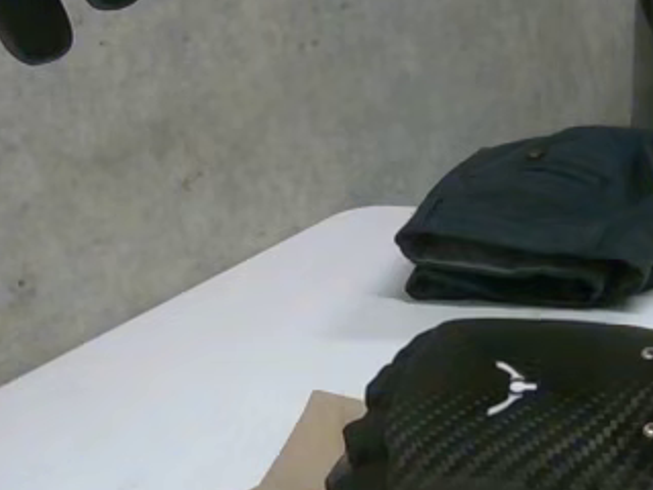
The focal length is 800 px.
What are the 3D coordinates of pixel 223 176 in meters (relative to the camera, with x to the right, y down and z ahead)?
(-0.112, -0.075, 0.875)

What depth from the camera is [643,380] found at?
0.797 feet

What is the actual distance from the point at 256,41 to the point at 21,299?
1.247ft

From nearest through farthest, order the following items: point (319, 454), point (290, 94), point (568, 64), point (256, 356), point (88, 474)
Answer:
point (319, 454)
point (88, 474)
point (256, 356)
point (290, 94)
point (568, 64)

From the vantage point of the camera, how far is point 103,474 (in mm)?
520

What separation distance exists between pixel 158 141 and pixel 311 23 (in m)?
0.26

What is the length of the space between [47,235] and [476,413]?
1.864 feet

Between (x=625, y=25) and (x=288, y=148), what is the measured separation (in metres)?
0.98

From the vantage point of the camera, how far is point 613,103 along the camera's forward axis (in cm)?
158.8

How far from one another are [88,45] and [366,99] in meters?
0.40

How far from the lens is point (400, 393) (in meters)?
0.27

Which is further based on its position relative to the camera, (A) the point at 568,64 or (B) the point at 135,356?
(A) the point at 568,64

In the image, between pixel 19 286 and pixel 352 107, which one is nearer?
pixel 19 286

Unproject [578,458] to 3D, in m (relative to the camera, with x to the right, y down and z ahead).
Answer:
(0.074, 0.063, 0.234)

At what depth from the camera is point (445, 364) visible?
0.898 feet

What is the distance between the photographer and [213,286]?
0.84m

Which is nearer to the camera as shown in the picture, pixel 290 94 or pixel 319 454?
pixel 319 454

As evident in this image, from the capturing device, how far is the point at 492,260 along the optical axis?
1.980ft

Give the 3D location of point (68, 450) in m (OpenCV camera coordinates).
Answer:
(-0.179, 0.142, 0.561)

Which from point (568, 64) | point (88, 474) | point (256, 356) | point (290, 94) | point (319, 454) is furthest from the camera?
point (568, 64)

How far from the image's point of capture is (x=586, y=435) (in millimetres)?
238

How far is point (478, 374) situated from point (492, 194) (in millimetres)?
396

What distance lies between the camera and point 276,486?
0.38 metres
